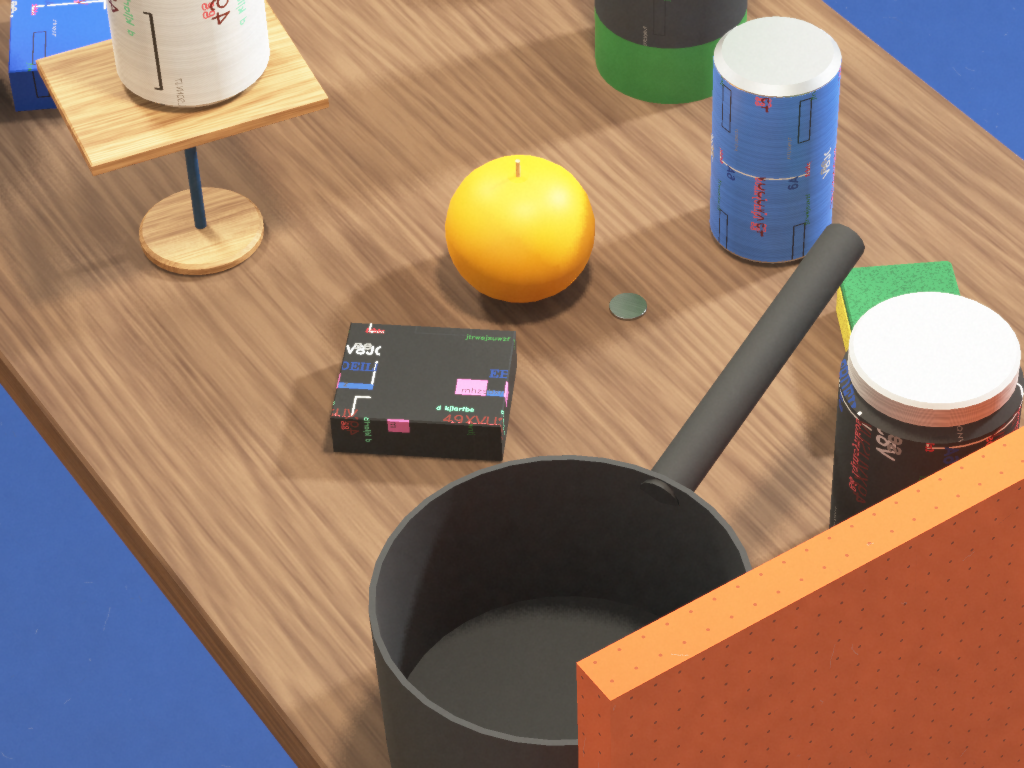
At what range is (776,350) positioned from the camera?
135.1cm

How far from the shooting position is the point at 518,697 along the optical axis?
133.9 centimetres

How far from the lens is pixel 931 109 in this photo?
5.403 ft

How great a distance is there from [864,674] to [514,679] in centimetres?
33.5

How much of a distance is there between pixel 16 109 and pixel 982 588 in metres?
0.804

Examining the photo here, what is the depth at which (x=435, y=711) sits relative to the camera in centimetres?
121.8

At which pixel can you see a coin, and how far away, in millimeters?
[628,306], 1532 millimeters

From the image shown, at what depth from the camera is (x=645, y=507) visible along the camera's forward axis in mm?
1328

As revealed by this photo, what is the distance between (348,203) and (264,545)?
0.259 m

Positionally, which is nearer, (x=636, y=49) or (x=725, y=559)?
(x=725, y=559)

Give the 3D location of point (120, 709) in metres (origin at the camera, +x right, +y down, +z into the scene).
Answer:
(-0.349, 0.291, 2.574)

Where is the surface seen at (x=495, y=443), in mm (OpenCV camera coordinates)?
(-8, 30, 1446)

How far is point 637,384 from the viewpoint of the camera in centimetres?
149.2

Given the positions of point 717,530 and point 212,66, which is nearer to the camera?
point 717,530

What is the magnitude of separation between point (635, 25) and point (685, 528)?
40.7 cm

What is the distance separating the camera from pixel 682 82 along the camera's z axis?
164.7 centimetres

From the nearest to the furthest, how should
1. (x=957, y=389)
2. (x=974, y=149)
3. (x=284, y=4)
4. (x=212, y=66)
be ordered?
(x=957, y=389) < (x=212, y=66) < (x=974, y=149) < (x=284, y=4)

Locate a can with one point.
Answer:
[773, 138]

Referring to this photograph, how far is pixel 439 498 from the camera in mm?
1309
